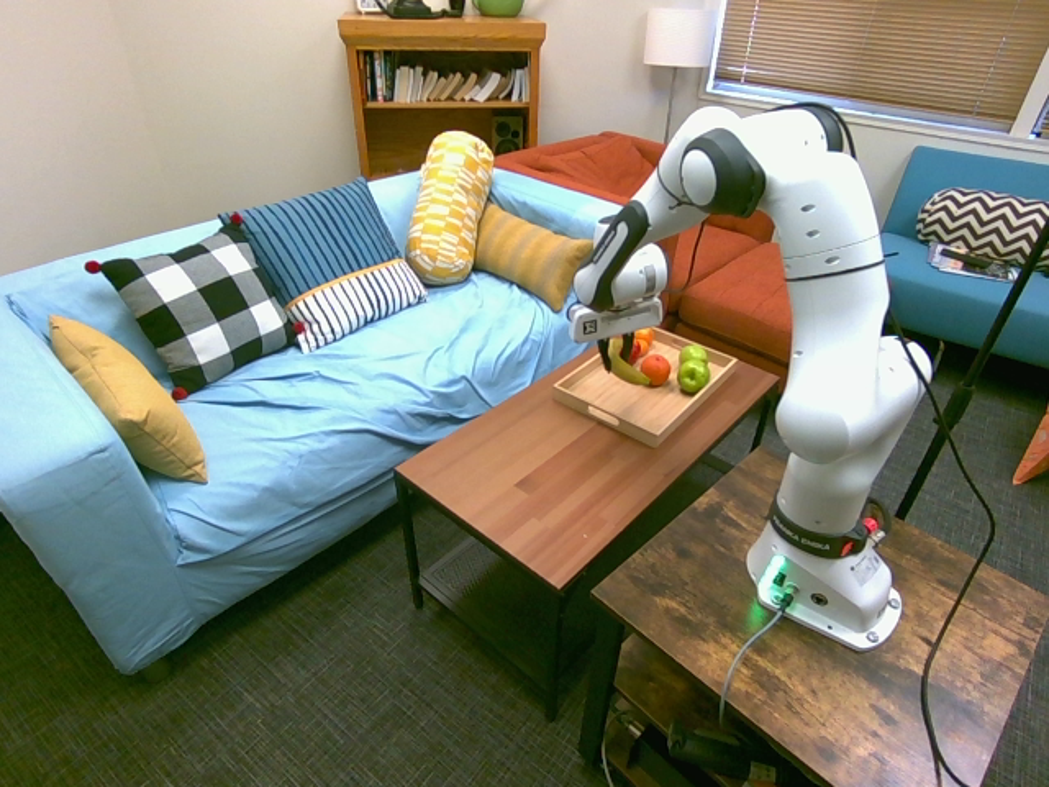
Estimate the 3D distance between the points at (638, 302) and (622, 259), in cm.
26.7
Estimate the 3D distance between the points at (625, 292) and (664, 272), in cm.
8.8
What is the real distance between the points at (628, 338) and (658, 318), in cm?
7.4
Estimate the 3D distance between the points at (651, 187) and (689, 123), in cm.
11.8
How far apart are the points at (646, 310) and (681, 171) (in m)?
0.448
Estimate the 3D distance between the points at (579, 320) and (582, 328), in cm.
2.2
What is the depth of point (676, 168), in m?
0.928
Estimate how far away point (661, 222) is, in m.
0.993
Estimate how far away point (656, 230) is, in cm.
100.4
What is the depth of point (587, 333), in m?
1.338
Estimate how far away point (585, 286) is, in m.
1.147
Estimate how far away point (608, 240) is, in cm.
106.9
